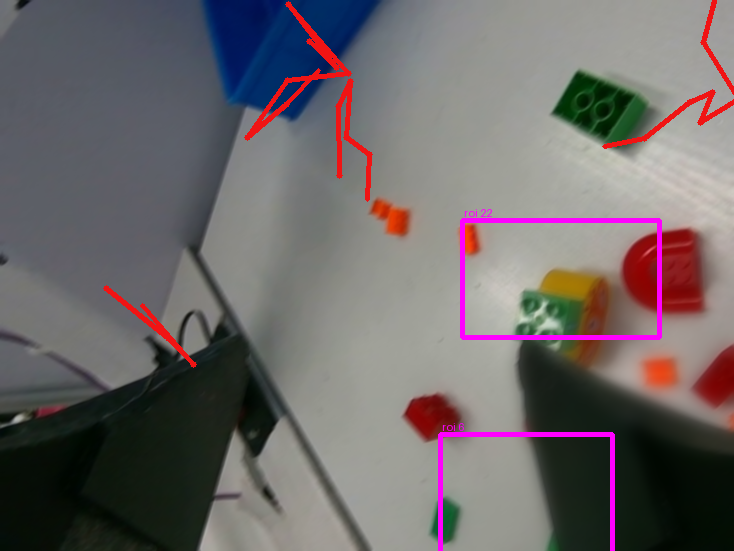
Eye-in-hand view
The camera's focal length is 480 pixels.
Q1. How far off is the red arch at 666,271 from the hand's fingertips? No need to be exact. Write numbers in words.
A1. twenty centimetres

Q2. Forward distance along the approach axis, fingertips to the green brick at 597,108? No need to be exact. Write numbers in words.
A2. twenty centimetres

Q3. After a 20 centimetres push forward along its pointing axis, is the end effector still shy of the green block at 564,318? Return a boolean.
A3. false

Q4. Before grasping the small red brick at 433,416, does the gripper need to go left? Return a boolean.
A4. false

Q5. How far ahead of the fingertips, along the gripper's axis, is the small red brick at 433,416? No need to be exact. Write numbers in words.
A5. eight centimetres

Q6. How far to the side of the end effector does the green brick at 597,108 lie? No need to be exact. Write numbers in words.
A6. thirteen centimetres right

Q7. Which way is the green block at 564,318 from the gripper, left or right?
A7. right

